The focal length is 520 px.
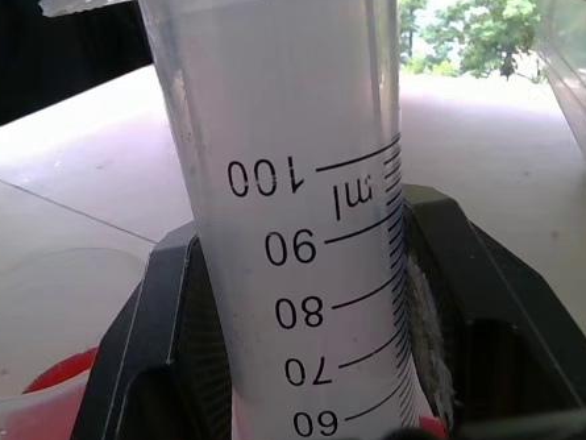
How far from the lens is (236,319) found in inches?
3.22

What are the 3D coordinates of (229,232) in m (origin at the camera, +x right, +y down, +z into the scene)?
(-0.009, 0.002, 0.075)

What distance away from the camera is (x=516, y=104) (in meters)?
0.512

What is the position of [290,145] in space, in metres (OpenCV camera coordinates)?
(0.000, -0.010, 0.068)

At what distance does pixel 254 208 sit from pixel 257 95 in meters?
0.015

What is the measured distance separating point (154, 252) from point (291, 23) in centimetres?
4.3

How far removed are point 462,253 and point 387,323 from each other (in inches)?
0.74

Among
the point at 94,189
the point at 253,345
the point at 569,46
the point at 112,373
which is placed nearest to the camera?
the point at 112,373

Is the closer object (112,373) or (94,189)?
(112,373)

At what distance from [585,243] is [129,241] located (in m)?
0.287

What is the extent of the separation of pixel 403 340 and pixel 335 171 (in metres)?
0.035

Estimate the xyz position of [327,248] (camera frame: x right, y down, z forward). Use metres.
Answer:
(0.005, 0.004, 0.074)

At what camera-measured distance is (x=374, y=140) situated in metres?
0.072

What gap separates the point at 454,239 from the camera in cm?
7.5

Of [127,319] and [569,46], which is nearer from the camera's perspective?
[127,319]

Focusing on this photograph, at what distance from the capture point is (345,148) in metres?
0.070

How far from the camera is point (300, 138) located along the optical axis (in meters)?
0.068

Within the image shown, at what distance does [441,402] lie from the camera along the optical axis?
0.075m

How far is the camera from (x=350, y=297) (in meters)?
0.078

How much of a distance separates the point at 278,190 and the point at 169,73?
0.022 meters

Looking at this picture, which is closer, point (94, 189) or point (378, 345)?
point (378, 345)

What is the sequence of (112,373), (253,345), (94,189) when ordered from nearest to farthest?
(112,373) → (253,345) → (94,189)

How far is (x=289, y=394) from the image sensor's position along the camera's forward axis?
84 millimetres
